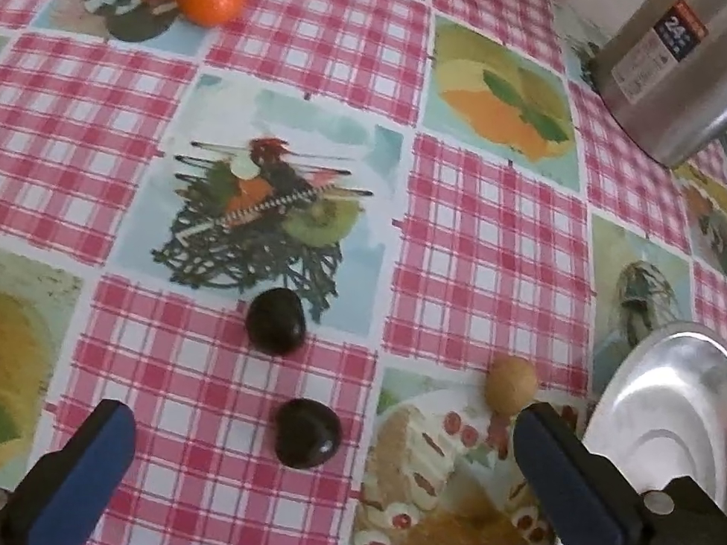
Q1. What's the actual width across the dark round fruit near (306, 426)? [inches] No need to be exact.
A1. about 1 inch

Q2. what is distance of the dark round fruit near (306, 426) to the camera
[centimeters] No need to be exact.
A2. about 16 centimeters

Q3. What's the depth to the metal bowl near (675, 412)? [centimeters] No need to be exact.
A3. about 22 centimeters

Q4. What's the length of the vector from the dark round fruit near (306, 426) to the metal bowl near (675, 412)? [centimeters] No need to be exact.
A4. about 24 centimeters

